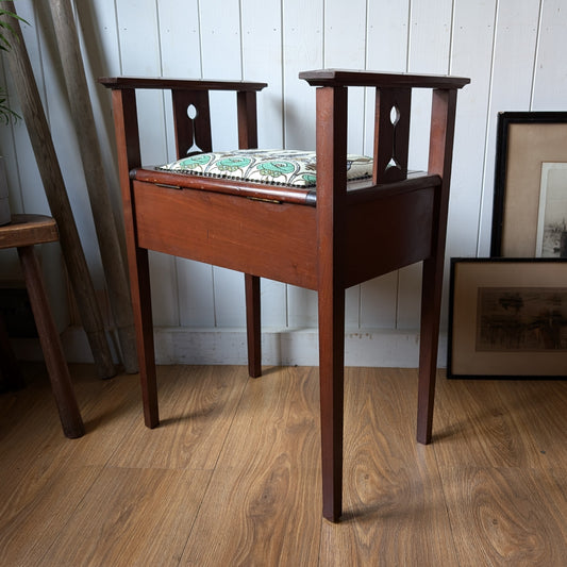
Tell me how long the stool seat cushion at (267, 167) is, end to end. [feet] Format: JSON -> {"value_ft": 1.3}
